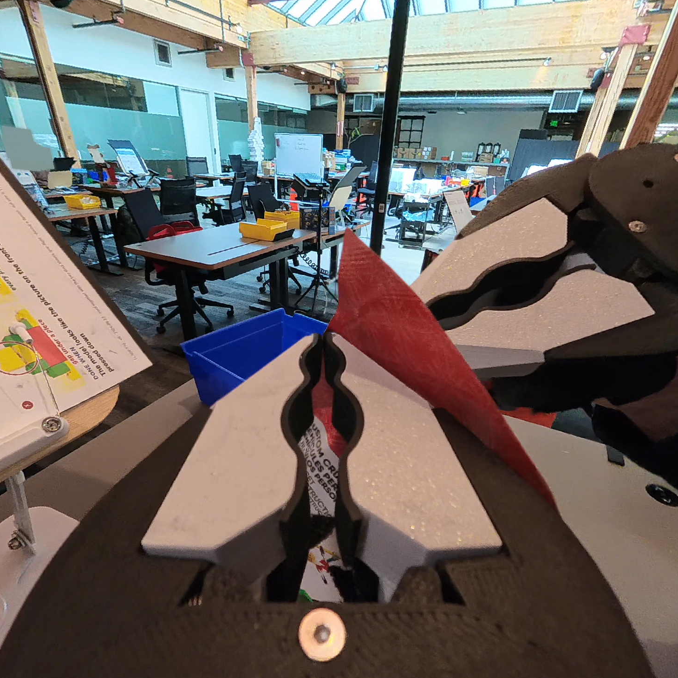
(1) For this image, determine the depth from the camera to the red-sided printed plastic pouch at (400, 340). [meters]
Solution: About 0.112 meters from the camera.
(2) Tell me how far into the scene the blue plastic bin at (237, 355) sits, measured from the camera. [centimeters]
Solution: Close to 62.6 centimeters.
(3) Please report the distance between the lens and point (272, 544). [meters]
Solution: 0.065 meters from the camera.
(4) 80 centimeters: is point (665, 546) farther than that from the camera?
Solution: nope
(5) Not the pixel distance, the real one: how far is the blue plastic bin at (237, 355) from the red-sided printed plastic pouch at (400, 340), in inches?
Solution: Roughly 21.6 inches in a straight line.
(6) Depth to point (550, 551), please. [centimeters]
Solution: I'd estimate 6.1 centimeters.
